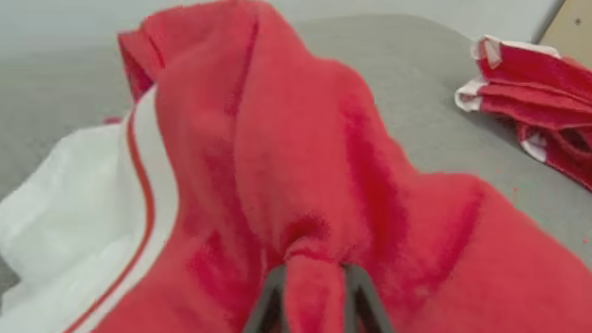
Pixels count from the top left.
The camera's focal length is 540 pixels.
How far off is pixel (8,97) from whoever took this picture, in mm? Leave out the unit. 294
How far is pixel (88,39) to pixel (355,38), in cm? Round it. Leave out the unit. 26
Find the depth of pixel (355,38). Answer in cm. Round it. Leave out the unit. 50
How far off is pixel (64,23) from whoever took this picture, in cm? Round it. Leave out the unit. 52
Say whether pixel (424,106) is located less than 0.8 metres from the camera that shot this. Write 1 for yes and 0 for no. 1
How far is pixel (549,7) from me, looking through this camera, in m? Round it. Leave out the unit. 1.25
